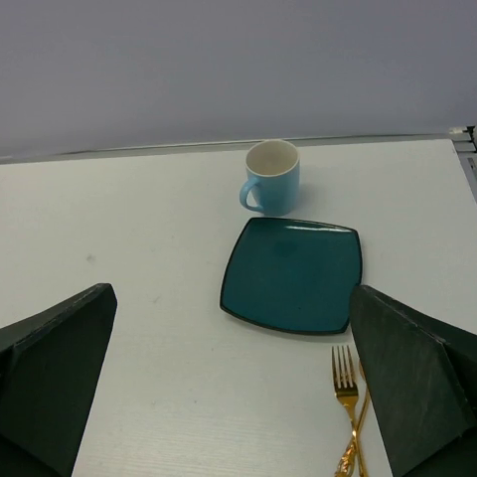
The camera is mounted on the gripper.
Prompt: Whats the length of the light blue ceramic mug at x=270, y=159
Response: 118 mm.

Prompt: Ignore everything else; how wide is the light blue ceramic mug at x=270, y=159?
Response: 81 mm.

Prompt: I'm trying to tell which is farther from the camera, the light blue ceramic mug at x=270, y=159 or the gold fork at x=346, y=390.
Response: The light blue ceramic mug.

